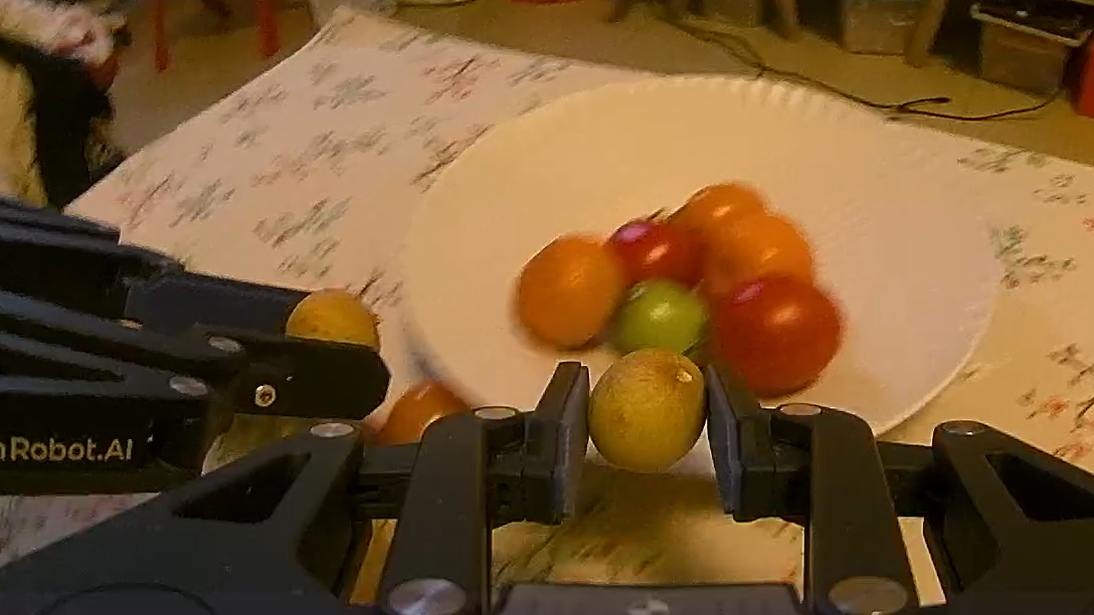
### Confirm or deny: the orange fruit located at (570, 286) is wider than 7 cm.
No

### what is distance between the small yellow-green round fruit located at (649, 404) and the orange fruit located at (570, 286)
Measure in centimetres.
10.0 cm

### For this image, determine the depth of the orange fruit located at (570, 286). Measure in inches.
9.1 in

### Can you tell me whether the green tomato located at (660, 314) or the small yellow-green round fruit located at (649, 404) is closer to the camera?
The small yellow-green round fruit

